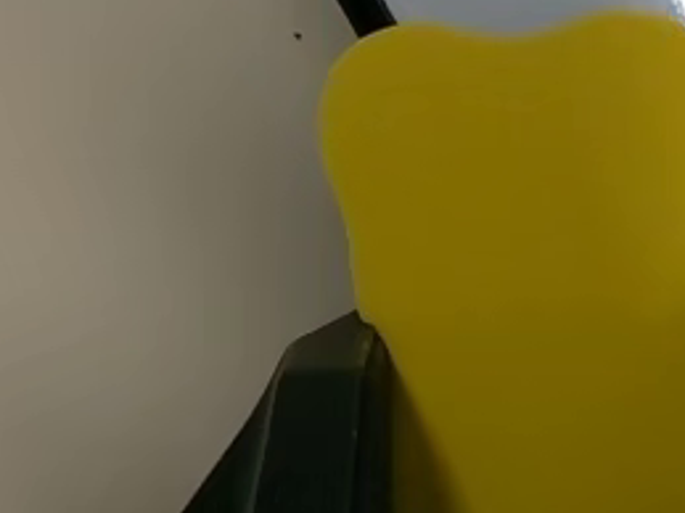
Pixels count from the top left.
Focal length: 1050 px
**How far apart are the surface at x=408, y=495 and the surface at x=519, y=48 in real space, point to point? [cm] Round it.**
4

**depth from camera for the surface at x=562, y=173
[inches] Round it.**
4

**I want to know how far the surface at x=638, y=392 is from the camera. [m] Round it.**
0.09

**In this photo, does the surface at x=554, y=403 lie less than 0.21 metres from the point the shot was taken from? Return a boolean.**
true

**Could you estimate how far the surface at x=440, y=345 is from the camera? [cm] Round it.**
9

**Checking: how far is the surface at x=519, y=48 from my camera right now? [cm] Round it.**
9

